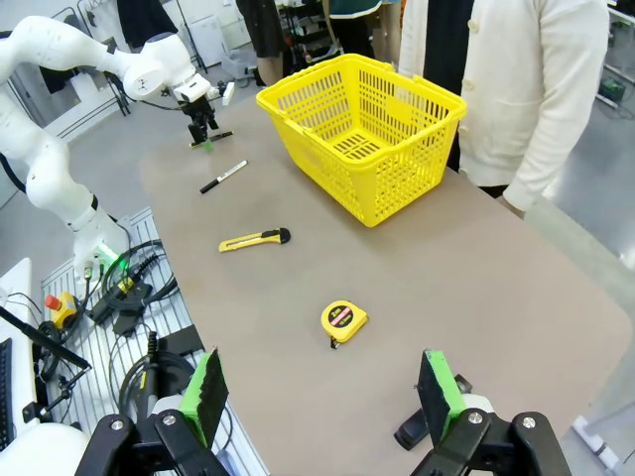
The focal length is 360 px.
Which one would be bigger if you held them side by side, the basket at x=369, y=131 or the tape measure at x=342, y=317?
Answer: the basket
How must the tape measure at x=342, y=317 translate in the camera frame (left/right, up/down, forward/back) to arrive where the basket at x=369, y=131 is?
Answer: 3.4 inches to the right; 15.0 inches up; 11.2 inches forward
Which vertical direction in the frame gets the basket at x=369, y=131 over to the yellow-and-black utility knife at x=281, y=235?
Answer: down
